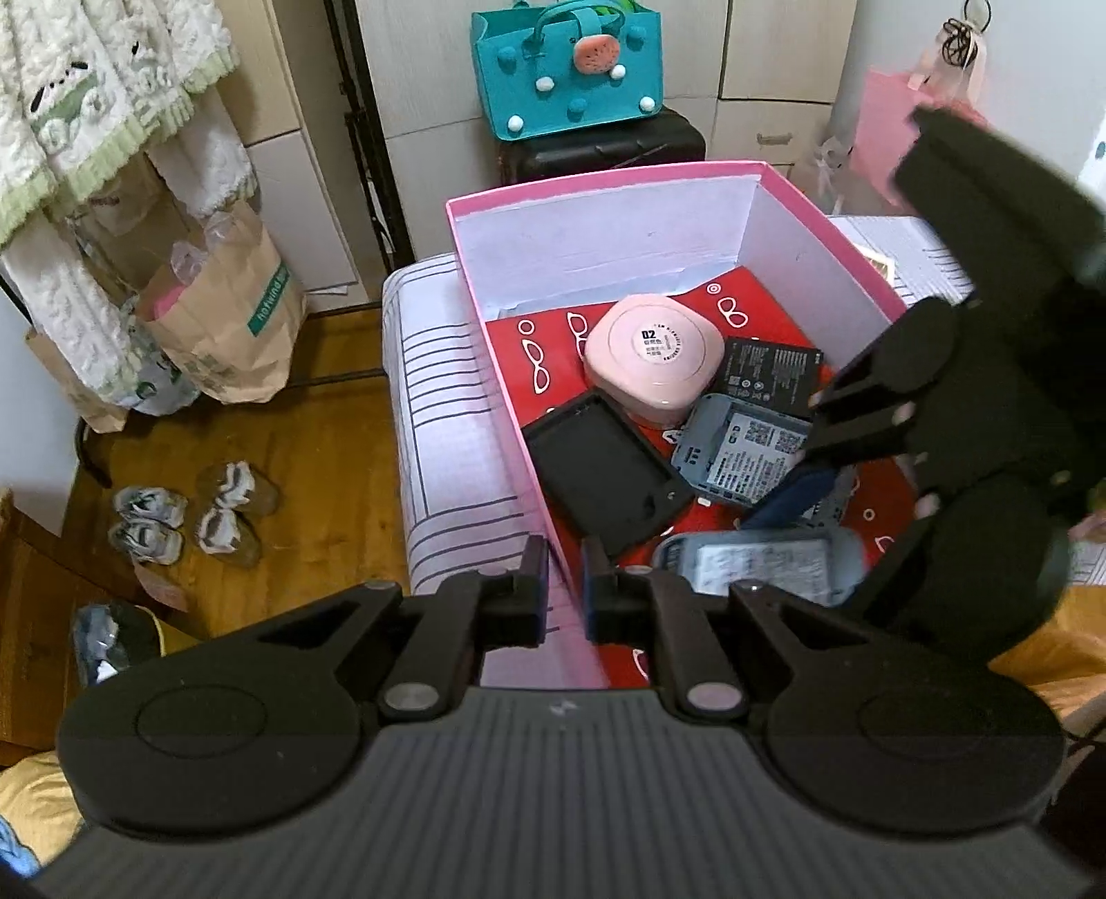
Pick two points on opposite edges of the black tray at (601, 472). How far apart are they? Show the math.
True size ≈ 6.0 cm
Edges: (560, 509), (642, 435)
Size in the image = √((642 − 560)² + (509 − 435)²) = 110 px
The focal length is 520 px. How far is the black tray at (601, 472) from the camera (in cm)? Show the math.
Distance from the camera = focal length × true size / size in the image = 520 × 6.0 / 110 = 28.4 cm
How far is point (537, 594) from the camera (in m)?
0.100
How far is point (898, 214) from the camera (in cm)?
85.2
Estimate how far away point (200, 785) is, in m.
0.037
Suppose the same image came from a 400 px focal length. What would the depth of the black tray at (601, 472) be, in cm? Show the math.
Distance from the camera = focal length × true size / size in the image = 400 × 6.0 / 110 = 21.8 cm
